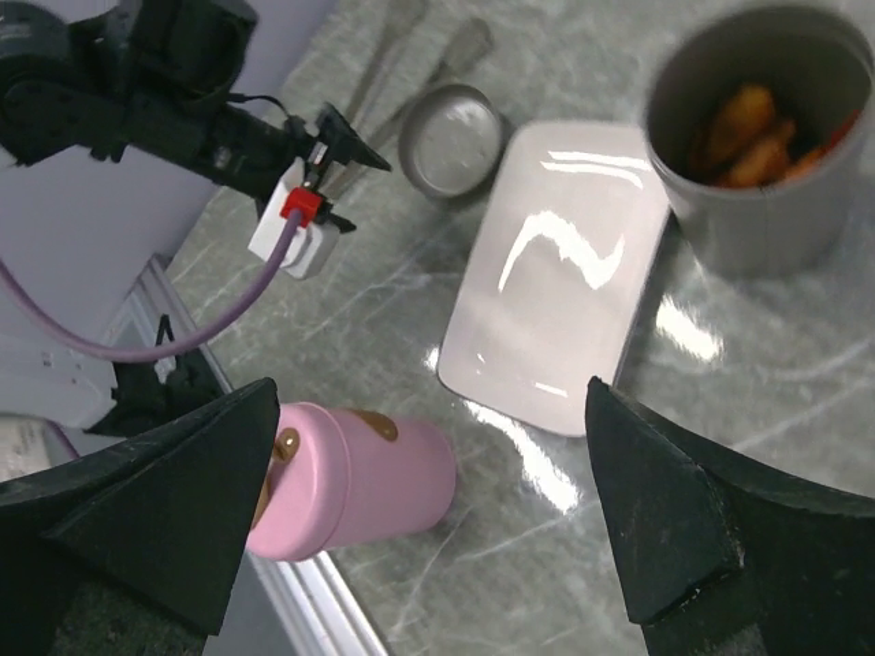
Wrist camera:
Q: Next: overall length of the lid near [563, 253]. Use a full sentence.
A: At full length, the lid near [563, 253] measures close to 25.2 cm.
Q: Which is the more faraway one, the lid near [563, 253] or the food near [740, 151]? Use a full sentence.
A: Of the lid near [563, 253] and the food near [740, 151], the one farther from the camera is the lid.
